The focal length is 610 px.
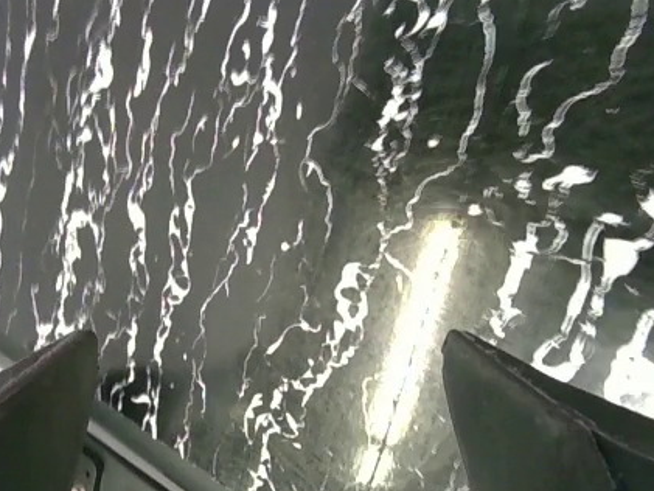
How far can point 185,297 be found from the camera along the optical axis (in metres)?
0.48

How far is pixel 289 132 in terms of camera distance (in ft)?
1.42

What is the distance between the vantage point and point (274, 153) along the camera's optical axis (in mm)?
440

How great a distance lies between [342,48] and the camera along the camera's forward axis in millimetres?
412

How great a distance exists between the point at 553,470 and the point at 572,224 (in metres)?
0.27

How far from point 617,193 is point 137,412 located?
0.40 meters

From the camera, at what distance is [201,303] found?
47.6 cm

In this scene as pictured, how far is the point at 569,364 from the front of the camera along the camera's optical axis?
0.34 metres

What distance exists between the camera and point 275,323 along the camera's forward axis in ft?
1.44

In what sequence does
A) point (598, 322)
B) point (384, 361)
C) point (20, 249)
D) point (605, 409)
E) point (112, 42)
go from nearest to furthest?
point (605, 409), point (598, 322), point (384, 361), point (112, 42), point (20, 249)

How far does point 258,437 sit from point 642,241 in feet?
0.94

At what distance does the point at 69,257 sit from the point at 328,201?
29.0 centimetres

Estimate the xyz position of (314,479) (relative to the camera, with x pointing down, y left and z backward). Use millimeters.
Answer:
(164, 9, -422)

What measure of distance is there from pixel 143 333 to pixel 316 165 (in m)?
0.22

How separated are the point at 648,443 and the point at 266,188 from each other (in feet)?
1.24

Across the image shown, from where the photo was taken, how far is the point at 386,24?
1.299ft

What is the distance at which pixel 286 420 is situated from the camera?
17.08 inches

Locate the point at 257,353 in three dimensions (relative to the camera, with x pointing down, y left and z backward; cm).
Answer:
(8.0, 5.3, -44.7)

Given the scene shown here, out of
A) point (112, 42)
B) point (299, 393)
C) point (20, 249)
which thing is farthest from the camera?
point (20, 249)

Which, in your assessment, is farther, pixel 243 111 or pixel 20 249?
pixel 20 249

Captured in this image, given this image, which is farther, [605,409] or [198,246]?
[198,246]

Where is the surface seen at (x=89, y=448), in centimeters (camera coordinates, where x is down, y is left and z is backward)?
(18.9, 22.2, -54.3)

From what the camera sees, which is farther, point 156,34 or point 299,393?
point 156,34
